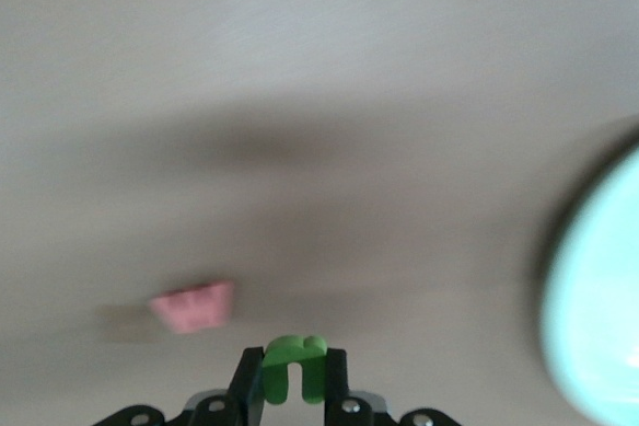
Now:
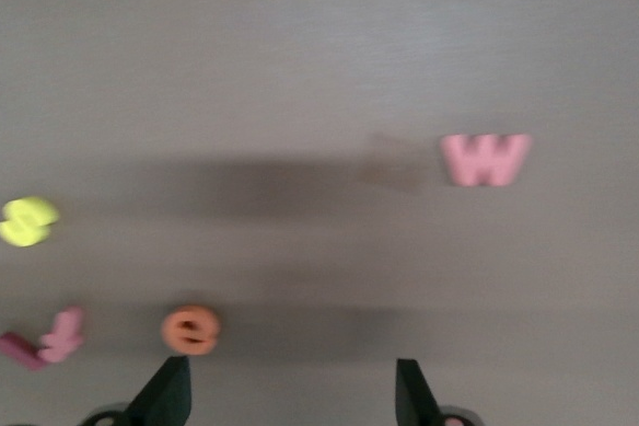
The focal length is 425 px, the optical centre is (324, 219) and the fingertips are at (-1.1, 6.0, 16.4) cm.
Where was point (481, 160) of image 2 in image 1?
[189, 309]
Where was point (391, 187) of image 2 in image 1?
[127, 341]
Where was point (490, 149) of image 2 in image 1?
[194, 300]
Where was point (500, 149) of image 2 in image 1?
[204, 298]
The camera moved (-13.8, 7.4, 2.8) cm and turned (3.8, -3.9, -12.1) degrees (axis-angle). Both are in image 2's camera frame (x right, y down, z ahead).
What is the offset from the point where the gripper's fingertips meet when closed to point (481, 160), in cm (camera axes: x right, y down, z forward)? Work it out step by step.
Same point in image 1: (189, 309)
Lens distortion: small
Without the rotation = (189, 309) rotated by (-3.8, 3.9, 12.1) degrees = (200, 309)
Shift in x = 200 - 481 = -281 px
Pixels from centre = 200 - 324 = -124 px
Depth = (focal length * move right - pixels from centre * move ahead) / shift = (425 * (-13.8) - (-124) * 2.8) / (-281) = (-5865 - (-347.2)) / (-281) = -5517.8 / (-281) = 19.6 cm
Right of the camera = (x - centre x) * depth / focal length = (481 - 324) * 19.6 / 425 = 7.2 cm
Down from the camera = (y - centre y) * depth / focal length = (160 - 219) * 19.6 / 425 = -2.7 cm
Offset = (right, down, depth) - fingertips = (7.2, -2.7, 19.6) - (-1.1, 6.0, 16.4) = (8.3, -8.7, 3.2) cm
Would the fingertips close on that exact spot? no
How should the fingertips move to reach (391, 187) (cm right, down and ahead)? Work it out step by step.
Same point in image 1: (127, 341)
Lens distortion: small
Without the rotation = (127, 341) rotated by (-3.8, 3.9, 12.1) degrees = (134, 327)
Shift in x = 134 - 391 = -257 px
Pixels from centre = 134 - 324 = -190 px
Depth = (focal length * move right - pixels from centre * move ahead) / shift = (425 * (-13.8) - (-190) * 2.8) / (-257) = (-5865 - (-532)) / (-257) = -5333 / (-257) = 20.8 cm
Right of the camera = (x - centre x) * depth / focal length = (391 - 324) * 20.8 / 425 = 3.3 cm
Down from the camera = (y - centre y) * depth / focal length = (187 - 219) * 20.8 / 425 = -1.6 cm
Offset = (right, down, depth) - fingertips = (3.3, -1.6, 20.8) - (-1.1, 6.0, 16.4) = (4.4, -7.6, 4.4) cm
Would the fingertips close on that exact spot? no
